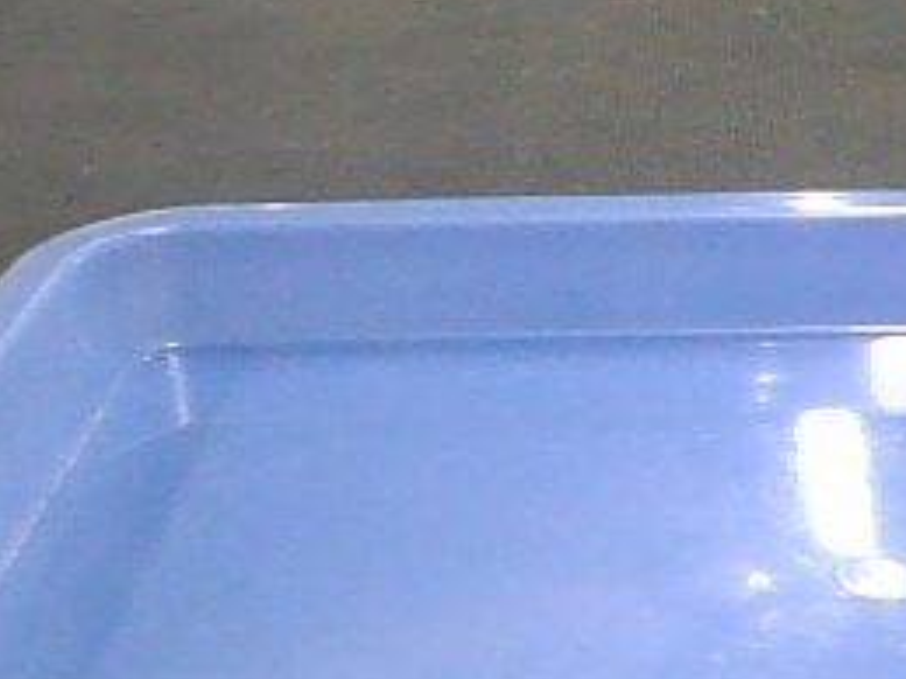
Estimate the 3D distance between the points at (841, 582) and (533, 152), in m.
0.278
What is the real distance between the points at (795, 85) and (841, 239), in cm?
21.7
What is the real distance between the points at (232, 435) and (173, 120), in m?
0.261
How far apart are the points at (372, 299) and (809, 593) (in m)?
0.156
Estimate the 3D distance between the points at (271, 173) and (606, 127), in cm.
11.6
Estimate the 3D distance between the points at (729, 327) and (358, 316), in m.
0.093
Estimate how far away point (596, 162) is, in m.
0.569
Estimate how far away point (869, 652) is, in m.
0.310
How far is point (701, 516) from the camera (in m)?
0.358
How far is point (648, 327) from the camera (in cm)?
43.3
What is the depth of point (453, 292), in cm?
43.3
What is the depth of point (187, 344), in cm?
43.0
